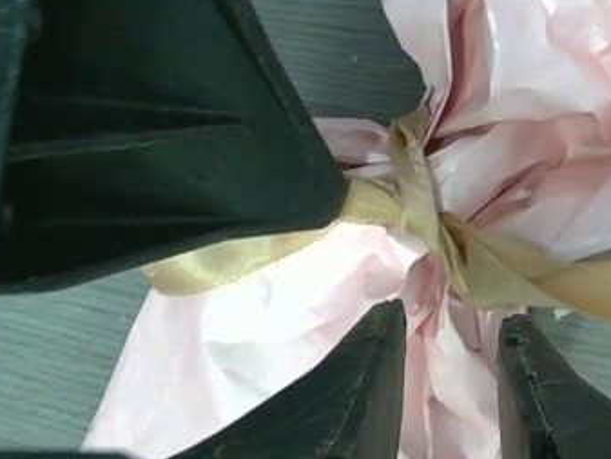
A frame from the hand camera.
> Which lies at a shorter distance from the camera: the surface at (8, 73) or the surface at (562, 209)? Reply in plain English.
Looks like the surface at (8, 73).
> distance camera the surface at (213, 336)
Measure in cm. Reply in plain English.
Maybe 19.4 cm.
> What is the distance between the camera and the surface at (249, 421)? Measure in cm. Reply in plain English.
Roughly 9.5 cm.
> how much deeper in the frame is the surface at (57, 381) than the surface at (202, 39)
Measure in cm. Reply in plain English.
15.9 cm.
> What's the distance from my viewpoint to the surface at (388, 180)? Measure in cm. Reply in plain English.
I'd say 17.0 cm.
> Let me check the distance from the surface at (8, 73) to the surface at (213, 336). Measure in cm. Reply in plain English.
Close to 10.1 cm.
